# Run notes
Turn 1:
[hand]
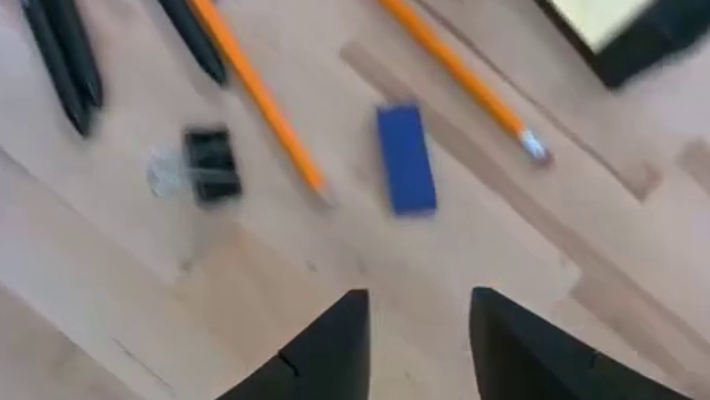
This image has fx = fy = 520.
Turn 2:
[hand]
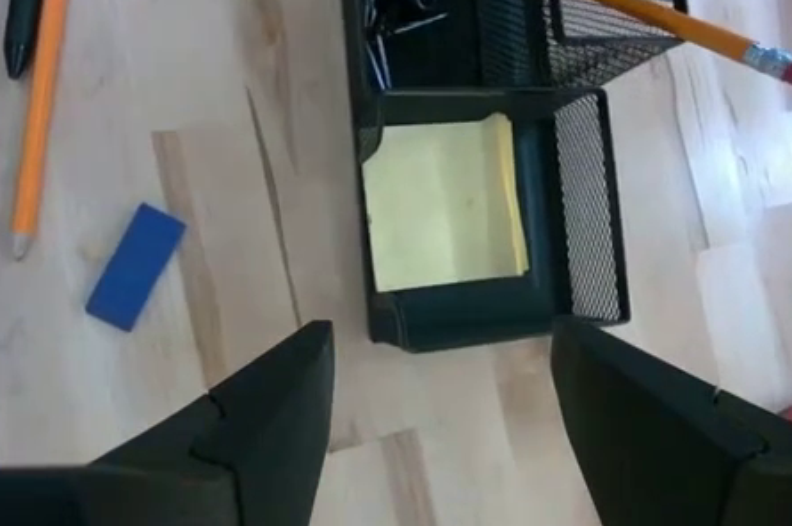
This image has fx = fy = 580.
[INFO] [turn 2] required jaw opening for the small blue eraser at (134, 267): 0.8 inches
